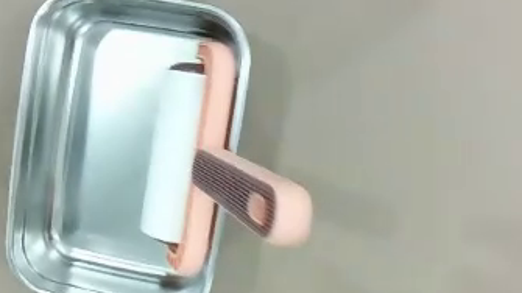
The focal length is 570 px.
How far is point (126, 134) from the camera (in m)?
0.369
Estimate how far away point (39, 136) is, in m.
0.349
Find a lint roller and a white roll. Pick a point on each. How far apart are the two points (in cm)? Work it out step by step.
Lint roller: pixel (197, 173), depth: about 29.5 cm
White roll: pixel (178, 117), depth: about 32.0 cm
Difference in the image plane: about 3.4 cm
Depth difference = 32.0 - 29.5 = 2.5 cm
Total distance = sqrt(difference in the image plane^2 + depth difference^2) = sqrt(3.4^2 + 2.5^2) = 4.2 cm
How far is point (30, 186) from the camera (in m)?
0.346
